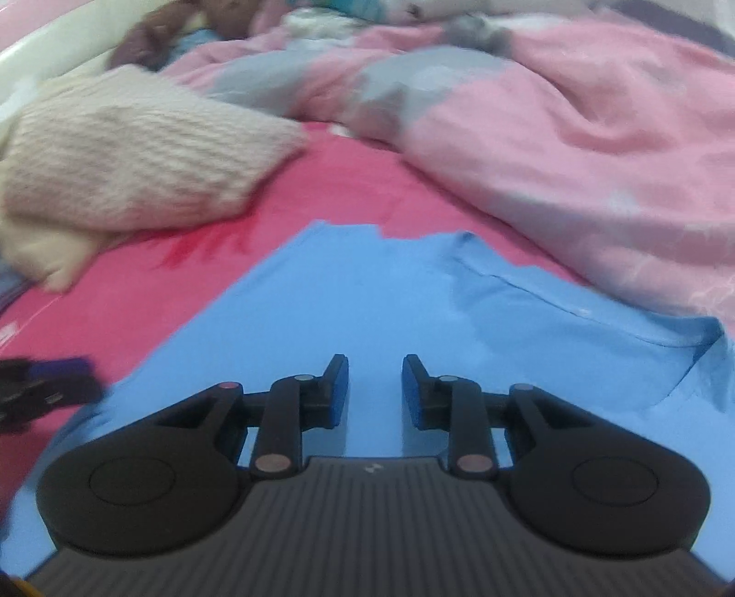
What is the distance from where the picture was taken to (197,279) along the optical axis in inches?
9.74

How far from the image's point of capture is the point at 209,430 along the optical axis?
62mm

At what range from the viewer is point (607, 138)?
0.676ft

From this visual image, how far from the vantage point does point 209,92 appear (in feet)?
1.269

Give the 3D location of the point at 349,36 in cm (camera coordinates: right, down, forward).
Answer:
(-3.5, -36.4, 41.9)

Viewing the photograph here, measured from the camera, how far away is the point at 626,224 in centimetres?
17.3

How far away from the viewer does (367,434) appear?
0.515ft

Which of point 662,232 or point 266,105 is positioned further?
point 266,105

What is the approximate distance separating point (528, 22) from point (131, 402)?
1.600ft

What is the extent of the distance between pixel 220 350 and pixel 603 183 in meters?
0.273

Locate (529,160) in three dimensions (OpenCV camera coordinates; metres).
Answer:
(0.115, -0.087, 0.222)

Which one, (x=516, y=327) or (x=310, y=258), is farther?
(x=310, y=258)

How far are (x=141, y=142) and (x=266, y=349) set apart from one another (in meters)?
0.229

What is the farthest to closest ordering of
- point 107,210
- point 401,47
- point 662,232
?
point 401,47, point 107,210, point 662,232

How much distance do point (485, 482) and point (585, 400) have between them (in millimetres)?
144

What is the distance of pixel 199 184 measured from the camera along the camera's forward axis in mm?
265

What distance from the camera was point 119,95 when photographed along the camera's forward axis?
0.250 metres

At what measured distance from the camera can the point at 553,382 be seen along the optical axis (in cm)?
16.3

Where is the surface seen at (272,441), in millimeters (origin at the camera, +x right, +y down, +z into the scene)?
(-20, 33, 62)

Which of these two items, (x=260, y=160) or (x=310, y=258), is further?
(x=260, y=160)

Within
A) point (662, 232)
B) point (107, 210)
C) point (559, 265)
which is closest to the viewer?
point (662, 232)

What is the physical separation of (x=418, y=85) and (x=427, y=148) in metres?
0.074

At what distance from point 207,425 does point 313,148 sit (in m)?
0.363
